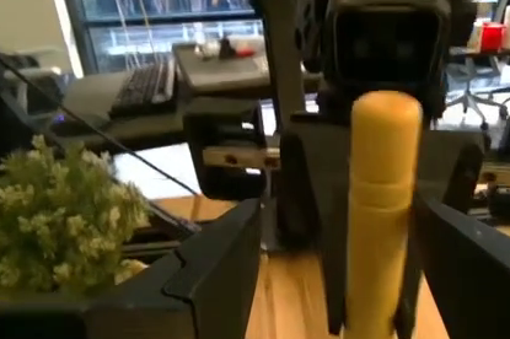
- Quick one: lateral offset from the jaws to the wooden handle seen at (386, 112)?
- Right 0.8 cm
